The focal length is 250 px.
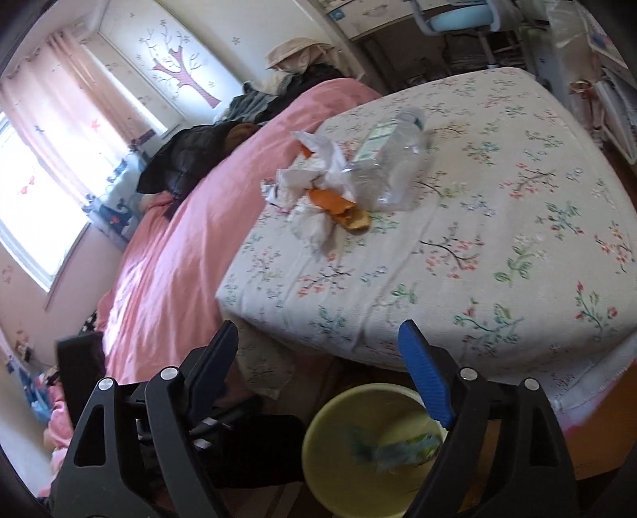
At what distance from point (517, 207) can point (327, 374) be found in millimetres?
513

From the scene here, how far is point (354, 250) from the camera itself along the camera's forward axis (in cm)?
23.2

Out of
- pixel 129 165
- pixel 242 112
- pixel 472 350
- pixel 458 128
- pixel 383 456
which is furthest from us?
pixel 129 165

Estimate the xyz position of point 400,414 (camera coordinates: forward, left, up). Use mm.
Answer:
(400, -166, -310)

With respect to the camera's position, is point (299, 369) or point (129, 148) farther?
point (129, 148)

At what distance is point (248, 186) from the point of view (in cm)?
46.3

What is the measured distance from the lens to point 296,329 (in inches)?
9.50

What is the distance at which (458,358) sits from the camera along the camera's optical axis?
14.2cm

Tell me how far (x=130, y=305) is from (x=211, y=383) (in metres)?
0.71

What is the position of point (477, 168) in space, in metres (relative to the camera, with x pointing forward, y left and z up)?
(0.193, -0.159, 0.089)

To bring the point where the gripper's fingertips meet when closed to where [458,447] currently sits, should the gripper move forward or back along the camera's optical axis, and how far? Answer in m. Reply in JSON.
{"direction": "back", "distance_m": 0.089}

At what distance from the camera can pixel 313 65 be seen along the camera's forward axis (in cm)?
89.6

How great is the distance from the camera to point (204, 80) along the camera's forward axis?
1.19m

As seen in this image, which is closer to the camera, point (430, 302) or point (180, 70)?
point (430, 302)

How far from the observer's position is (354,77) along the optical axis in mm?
928

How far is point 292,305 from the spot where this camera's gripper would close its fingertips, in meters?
0.11

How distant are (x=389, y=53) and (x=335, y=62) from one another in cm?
68.1

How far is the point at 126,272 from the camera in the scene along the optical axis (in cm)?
95.2

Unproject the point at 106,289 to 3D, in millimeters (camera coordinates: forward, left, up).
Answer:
(1085, 1279, -180)

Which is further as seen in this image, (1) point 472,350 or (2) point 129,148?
(2) point 129,148

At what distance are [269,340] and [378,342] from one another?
0.773 feet

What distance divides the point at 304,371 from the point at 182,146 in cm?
117.1

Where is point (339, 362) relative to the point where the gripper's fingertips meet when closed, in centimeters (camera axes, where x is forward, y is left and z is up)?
(42.6, -5.4, -21.2)

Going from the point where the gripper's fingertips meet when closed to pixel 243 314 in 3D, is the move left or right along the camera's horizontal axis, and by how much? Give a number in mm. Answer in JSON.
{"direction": "left", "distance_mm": 95}

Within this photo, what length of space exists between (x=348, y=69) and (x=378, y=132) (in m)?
1.01

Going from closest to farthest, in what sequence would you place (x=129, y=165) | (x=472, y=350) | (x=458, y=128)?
(x=472, y=350) < (x=458, y=128) < (x=129, y=165)

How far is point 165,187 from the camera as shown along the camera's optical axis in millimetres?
1029
